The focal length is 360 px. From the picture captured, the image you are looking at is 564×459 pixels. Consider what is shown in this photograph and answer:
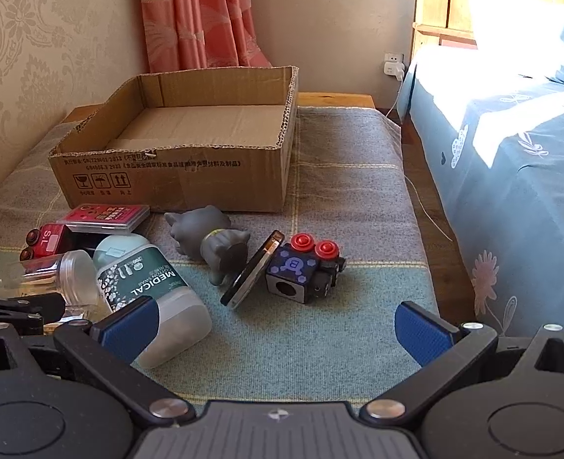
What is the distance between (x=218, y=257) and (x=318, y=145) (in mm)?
243

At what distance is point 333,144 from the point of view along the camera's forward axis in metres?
0.469

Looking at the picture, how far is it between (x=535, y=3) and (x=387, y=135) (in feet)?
4.155

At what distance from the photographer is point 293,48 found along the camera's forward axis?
1.441m

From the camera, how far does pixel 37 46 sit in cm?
48.5

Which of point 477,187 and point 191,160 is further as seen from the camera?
point 477,187

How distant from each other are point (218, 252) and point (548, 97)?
117.7 centimetres

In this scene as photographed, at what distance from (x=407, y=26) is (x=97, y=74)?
50.07 inches

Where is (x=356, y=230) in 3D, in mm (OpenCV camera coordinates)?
(72, 1, 351)

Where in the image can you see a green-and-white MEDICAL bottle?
(153, 288)

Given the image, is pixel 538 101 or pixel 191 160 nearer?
pixel 191 160

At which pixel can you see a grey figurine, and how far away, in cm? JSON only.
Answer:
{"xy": [217, 244], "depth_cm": 28.0}

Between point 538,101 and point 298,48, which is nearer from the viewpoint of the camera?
point 538,101

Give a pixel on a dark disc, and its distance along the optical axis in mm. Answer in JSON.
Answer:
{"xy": [254, 268], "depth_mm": 272}

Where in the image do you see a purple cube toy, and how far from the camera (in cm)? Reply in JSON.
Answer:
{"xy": [300, 268], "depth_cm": 28.2}

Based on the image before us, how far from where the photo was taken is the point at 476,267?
0.769 metres

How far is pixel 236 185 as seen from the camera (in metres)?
0.343

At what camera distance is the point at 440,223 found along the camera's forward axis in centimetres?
112.3

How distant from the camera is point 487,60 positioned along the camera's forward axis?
107.8cm

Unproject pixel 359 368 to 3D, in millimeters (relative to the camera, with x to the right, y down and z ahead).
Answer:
(56, 100, 247)

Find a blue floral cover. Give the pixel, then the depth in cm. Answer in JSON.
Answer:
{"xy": [562, 194], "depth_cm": 54.2}

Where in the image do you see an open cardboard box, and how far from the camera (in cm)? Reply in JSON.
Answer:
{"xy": [172, 179], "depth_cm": 34.2}

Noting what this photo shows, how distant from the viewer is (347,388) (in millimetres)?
236
